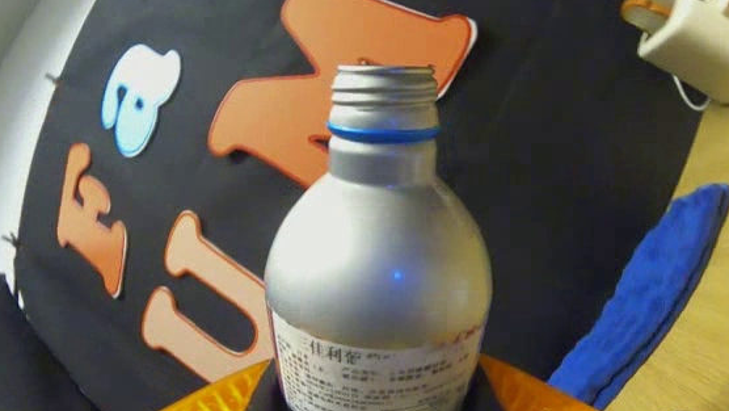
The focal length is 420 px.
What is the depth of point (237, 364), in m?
0.588
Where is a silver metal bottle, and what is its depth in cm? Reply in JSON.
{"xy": [378, 271], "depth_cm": 8.5}
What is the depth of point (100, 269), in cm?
73.5
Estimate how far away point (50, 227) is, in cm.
83.8
